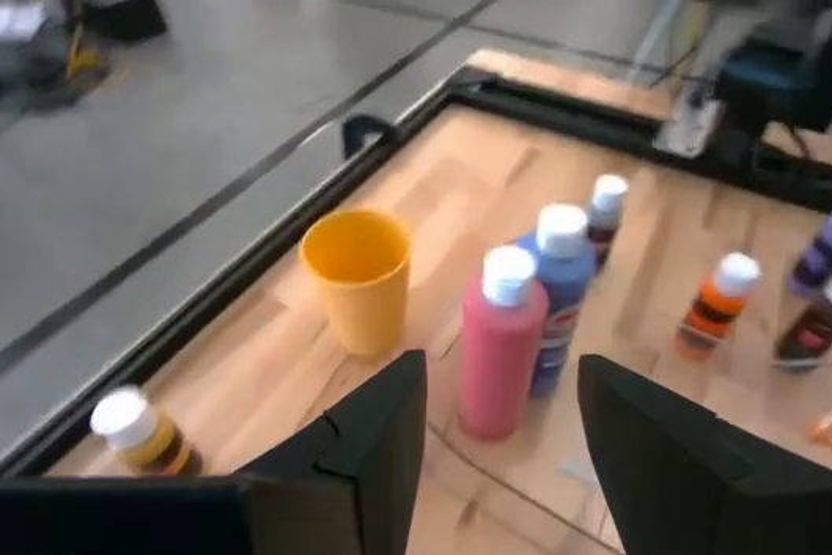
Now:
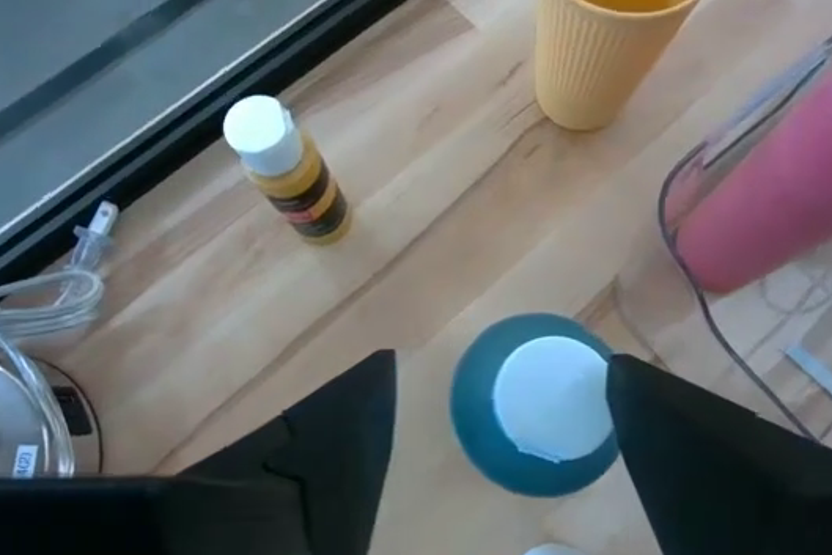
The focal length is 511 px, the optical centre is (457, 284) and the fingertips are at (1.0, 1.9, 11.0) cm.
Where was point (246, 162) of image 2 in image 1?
[111, 442]
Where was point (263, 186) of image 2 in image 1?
[126, 456]
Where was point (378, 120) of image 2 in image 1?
[225, 386]
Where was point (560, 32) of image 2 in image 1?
[338, 302]
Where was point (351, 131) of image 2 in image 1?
[205, 399]
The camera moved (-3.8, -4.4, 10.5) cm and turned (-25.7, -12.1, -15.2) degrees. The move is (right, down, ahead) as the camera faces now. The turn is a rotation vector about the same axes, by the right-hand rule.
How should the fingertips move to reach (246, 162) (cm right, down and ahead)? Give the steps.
In image 1: (111, 442)
Lens distortion: small
Without the rotation = (111, 442) rotated by (25.7, 12.1, 15.2) degrees = (254, 132)
Shift in y = 132 - 162 = -30 px
Pixels from centre = 132 - 284 = -152 px
Depth = (focal length * move down - pixels from centre * move ahead) / shift = (511 * (-4.4) - (-152) * 10.5) / (-30) = (-2248.4 - (-1596)) / (-30) = -652.4 / (-30) = 21.7 cm
Right of the camera = (x - centre x) * depth / focal length = (246 - 457) * 21.7 / 511 = -9.0 cm
Down from the camera = (y - centre y) * depth / focal length = (162 - 284) * 21.7 / 511 = -5.2 cm
From the fingertips = (right, down, depth) - fingertips = (-9.0, -5.2, 21.7) - (1.0, 1.9, 11.0) = (-10.0, -7.1, 10.7) cm
Is that point where the fingertips would close? no
